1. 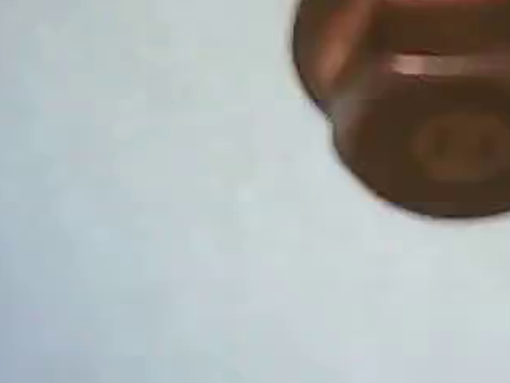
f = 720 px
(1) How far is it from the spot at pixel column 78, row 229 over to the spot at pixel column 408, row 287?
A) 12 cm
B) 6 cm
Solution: A
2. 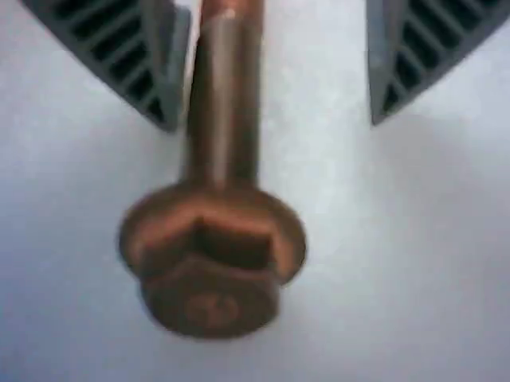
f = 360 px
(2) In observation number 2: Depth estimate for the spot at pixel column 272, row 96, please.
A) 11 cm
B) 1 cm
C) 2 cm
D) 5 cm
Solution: A
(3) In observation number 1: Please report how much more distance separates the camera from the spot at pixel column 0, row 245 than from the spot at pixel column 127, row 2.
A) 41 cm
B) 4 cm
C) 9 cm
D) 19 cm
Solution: B
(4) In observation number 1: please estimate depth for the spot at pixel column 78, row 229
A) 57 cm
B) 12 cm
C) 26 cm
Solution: C
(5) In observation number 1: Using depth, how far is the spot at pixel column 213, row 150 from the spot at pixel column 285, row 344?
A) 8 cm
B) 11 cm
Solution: A
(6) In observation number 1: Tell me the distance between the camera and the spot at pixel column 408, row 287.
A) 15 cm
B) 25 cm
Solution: B
